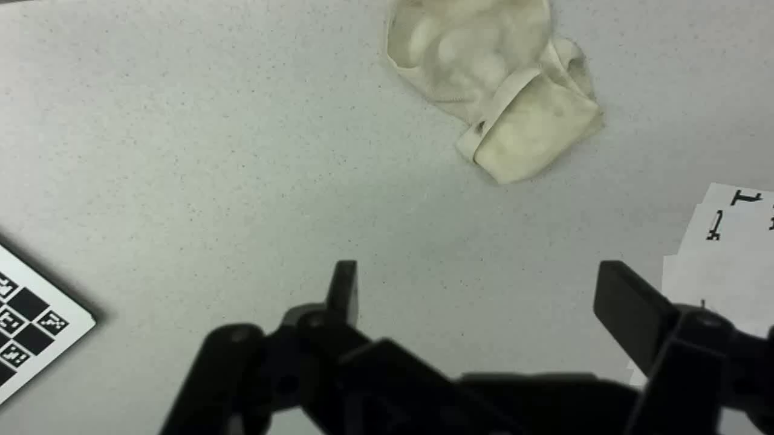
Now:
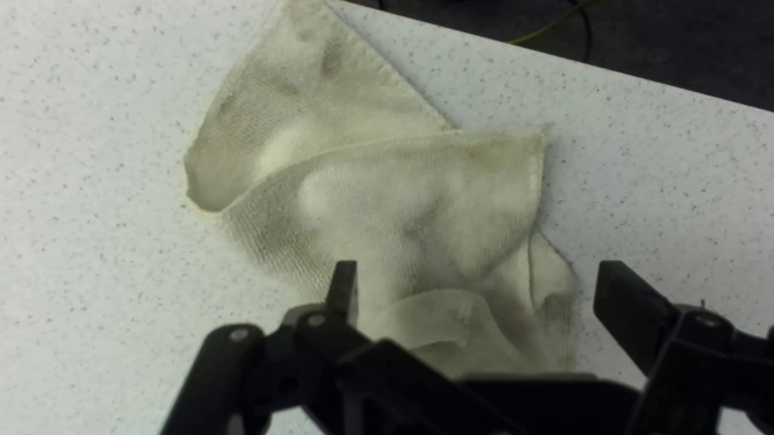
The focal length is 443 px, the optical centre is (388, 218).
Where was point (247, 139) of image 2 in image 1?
[403, 38]
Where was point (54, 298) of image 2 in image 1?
[333, 159]
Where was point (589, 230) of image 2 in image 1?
[580, 20]
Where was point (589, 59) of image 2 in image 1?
out of view
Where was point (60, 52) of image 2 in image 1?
[304, 30]
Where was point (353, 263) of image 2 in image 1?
on the gripper
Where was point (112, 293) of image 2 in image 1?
[359, 146]
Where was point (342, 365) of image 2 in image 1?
on the gripper
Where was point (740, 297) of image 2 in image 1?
[668, 27]
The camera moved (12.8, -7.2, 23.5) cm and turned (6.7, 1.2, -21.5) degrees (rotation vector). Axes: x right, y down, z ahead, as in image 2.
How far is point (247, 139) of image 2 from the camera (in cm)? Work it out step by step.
In image 1: (403, 38)
Lens distortion: small
Corrected for the turn = (403, 38) rotated by (-6.7, -1.2, 21.5) degrees = (447, 110)
Disparity in x = 447 - 247 = 200 px
Pixels from centre = 447 - 388 = 59 px
Depth = (focal length × move right - pixels from centre × move ahead) / disparity = (443 × 12.8 - 59 × 23.5) / 200 = (5670.4 - 1386.5) / 200 = 4283.9 / 200 = 21.4 cm
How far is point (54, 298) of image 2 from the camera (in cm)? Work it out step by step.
In image 1: (333, 159)
Lens distortion: small
Corrected for the turn = (333, 159) rotated by (-6.7, -1.2, 21.5) degrees = (340, 192)
Disparity in x = 340 - 54 = 286 px
Pixels from centre = 340 - 388 = -48 px
Depth = (focal length × move right - pixels from centre × move ahead) / disparity = (443 × 12.8 - (-48) × 23.5) / 286 = (5670.4 - (-1128)) / 286 = 6798.4 / 286 = 23.8 cm
